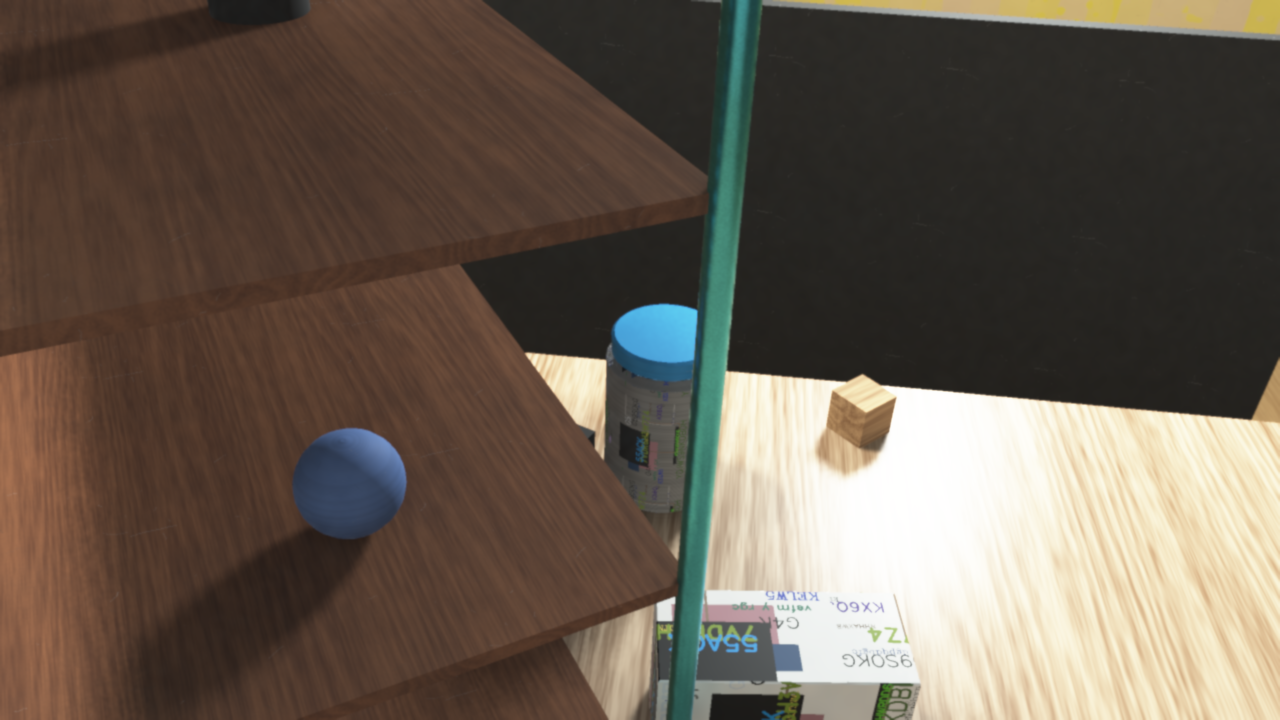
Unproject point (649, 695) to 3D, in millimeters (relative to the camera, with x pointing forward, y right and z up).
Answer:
(623, 6, -196)

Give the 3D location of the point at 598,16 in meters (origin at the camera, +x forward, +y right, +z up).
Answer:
(1.095, -0.043, 0.353)

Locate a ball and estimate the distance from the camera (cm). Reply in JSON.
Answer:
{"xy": [349, 483], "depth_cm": 43.3}

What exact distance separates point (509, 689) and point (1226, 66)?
92.1cm

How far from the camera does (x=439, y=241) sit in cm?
31.2

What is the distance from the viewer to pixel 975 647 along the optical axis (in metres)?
0.664

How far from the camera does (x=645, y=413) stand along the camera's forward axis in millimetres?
701

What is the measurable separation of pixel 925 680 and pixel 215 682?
0.417 m

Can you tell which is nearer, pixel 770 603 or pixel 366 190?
pixel 366 190

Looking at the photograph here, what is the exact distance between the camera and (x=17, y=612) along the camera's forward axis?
42.1 centimetres

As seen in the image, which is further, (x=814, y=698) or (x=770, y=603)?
(x=770, y=603)

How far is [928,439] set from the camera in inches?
32.93

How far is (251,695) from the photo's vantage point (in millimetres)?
392

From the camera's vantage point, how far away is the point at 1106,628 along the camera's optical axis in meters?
0.681

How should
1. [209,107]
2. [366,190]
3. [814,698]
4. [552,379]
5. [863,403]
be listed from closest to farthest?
[366,190] → [209,107] → [814,698] → [863,403] → [552,379]

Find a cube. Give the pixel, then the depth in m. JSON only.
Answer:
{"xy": [861, 411], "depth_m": 0.807}

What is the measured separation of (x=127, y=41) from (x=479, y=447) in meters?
0.234

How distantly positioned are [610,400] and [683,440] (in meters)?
0.056

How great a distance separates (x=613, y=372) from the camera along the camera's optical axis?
0.705 m
